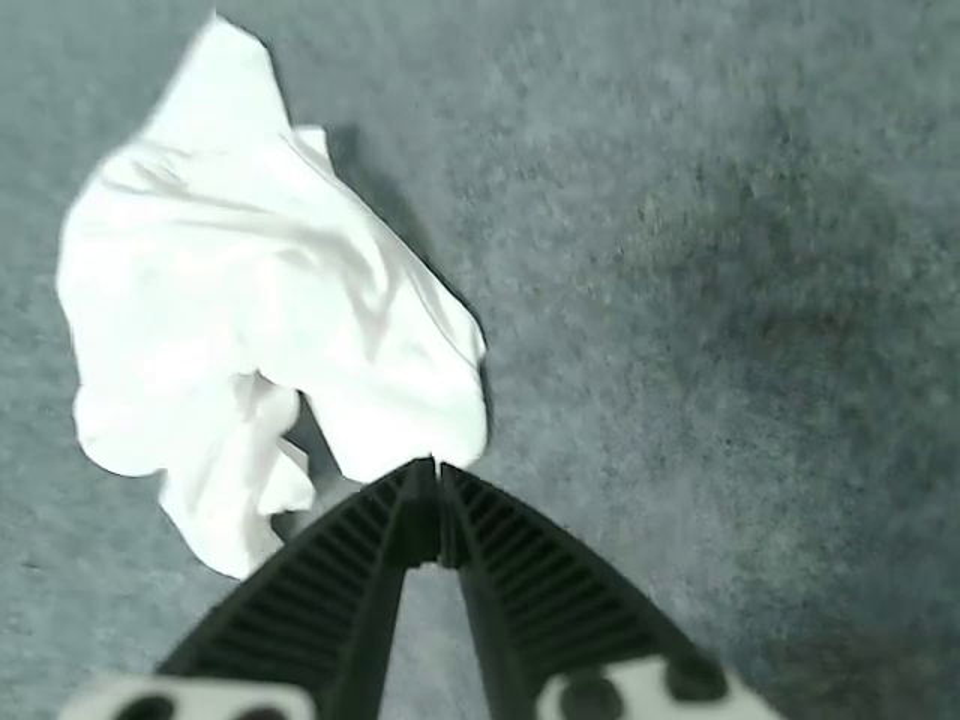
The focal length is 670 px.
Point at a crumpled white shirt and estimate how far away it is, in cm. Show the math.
Pixel: (257, 332)
Edges: (78, 440), (372, 212)
Span in pixels = √((372 - 78)² + (440 - 212)²) = 372 px
Actual span ≈ 14.8 cm
Distance = focal length × actual span / span in pixels = 670 × 14.8 / 372 = 26.7 cm
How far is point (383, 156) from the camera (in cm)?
31.0
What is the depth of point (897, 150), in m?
0.262
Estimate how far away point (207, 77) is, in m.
0.327
